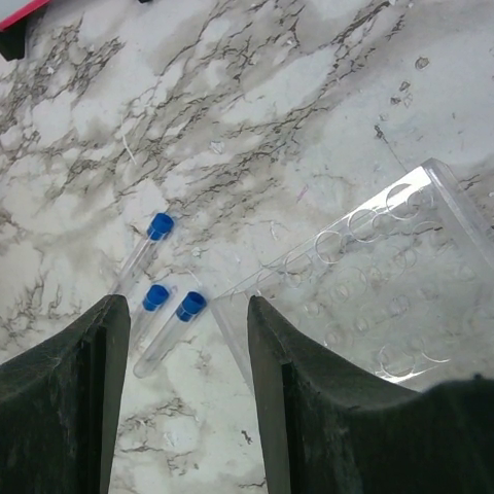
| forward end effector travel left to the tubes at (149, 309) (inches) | 3.5 |
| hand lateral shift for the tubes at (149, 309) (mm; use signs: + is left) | +31 |
